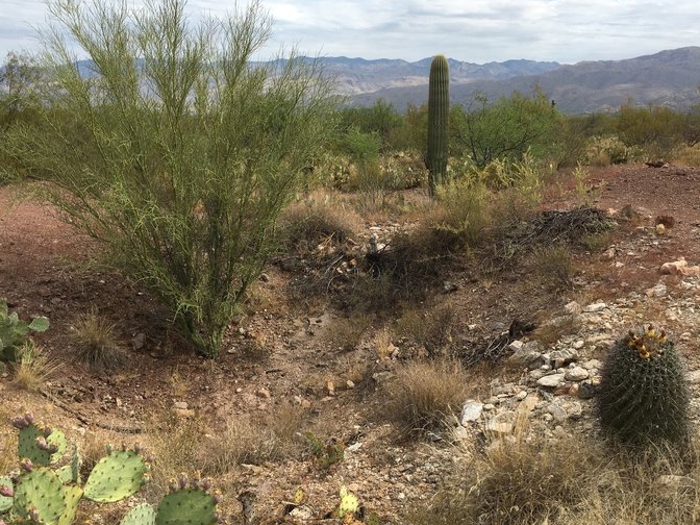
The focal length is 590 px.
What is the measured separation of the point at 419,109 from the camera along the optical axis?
77.6 ft

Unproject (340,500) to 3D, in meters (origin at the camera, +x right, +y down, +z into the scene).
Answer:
(-0.06, 1.52, 3.80)

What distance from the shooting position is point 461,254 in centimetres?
778

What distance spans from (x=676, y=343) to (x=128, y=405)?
5024 millimetres

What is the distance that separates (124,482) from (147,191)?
348 centimetres

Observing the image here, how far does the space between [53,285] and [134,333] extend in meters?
1.20

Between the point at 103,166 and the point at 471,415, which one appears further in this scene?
the point at 103,166

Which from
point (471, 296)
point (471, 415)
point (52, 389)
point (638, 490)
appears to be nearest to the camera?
point (638, 490)

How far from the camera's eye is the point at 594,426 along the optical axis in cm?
402

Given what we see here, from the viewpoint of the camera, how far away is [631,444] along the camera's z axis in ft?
12.1

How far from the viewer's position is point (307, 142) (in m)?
6.66

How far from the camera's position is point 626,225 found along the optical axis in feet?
24.5

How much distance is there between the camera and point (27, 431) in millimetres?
3339

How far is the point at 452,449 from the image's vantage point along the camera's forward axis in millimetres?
4180

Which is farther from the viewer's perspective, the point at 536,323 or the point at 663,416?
the point at 536,323

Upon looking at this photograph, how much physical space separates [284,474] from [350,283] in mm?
4216

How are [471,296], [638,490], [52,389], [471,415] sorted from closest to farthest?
[638,490] < [471,415] < [52,389] < [471,296]

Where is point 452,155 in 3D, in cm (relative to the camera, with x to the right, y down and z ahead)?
(245, -256, 1412)

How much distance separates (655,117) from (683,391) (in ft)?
73.0

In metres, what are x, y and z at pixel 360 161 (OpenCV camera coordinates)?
(0.25, -2.34, 13.74)

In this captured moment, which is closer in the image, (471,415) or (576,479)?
(576,479)

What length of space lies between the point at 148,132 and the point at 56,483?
387 cm

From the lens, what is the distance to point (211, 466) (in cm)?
435
